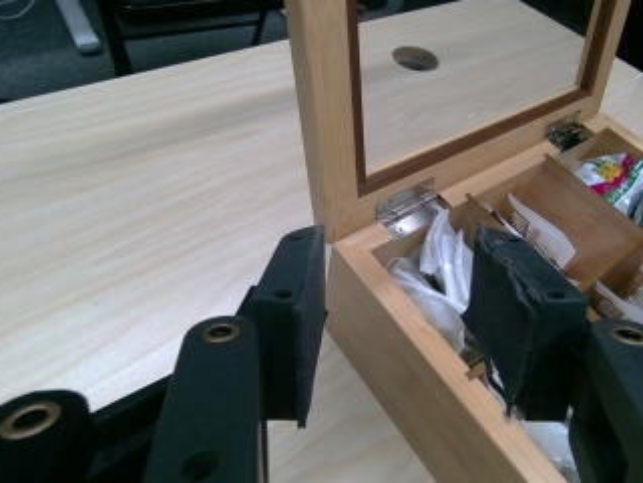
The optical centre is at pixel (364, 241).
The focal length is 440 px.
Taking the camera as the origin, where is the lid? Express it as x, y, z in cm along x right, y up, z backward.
[3.0, 5.7, -21.5]
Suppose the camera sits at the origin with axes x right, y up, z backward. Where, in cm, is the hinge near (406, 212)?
[2.1, 1.4, -21.6]
